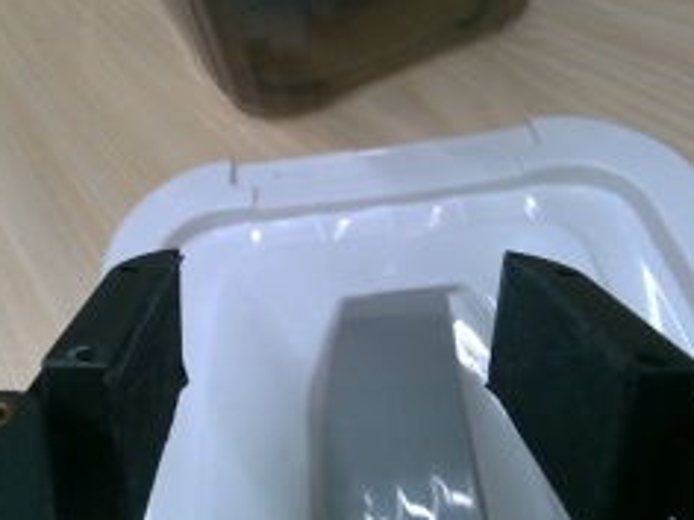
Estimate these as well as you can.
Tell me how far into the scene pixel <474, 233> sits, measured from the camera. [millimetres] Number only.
191

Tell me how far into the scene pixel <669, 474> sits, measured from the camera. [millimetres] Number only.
76

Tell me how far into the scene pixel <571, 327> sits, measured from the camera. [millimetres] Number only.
83

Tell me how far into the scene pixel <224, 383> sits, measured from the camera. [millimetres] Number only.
165

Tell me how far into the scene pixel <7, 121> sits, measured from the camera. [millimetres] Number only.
243

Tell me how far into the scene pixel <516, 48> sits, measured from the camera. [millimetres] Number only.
239

